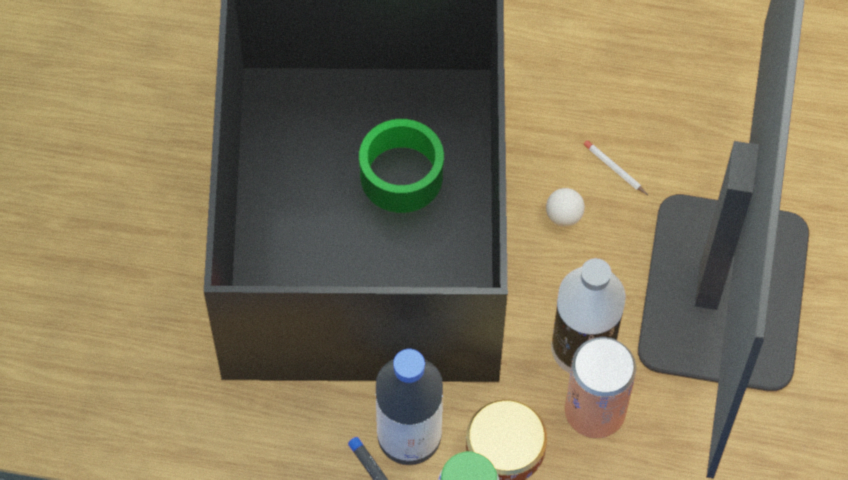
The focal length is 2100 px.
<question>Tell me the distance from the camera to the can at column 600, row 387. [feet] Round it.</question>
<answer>Approximately 7 feet</answer>
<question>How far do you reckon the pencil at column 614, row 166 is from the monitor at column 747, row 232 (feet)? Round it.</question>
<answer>Approximately 1 foot</answer>
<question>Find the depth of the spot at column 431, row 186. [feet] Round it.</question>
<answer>Approximately 8 feet</answer>
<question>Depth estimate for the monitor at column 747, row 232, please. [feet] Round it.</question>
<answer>Approximately 7 feet</answer>
